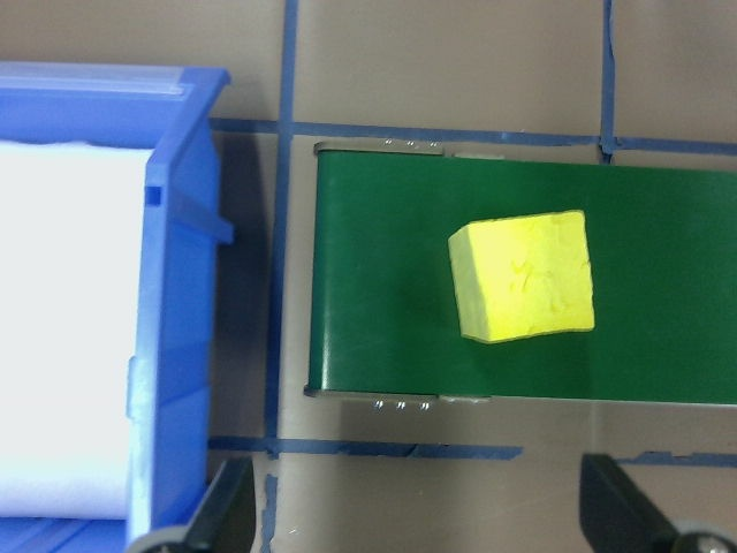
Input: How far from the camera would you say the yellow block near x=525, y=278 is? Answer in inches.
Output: roughly 11.1 in
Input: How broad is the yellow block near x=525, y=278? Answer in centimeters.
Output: roughly 7.7 cm
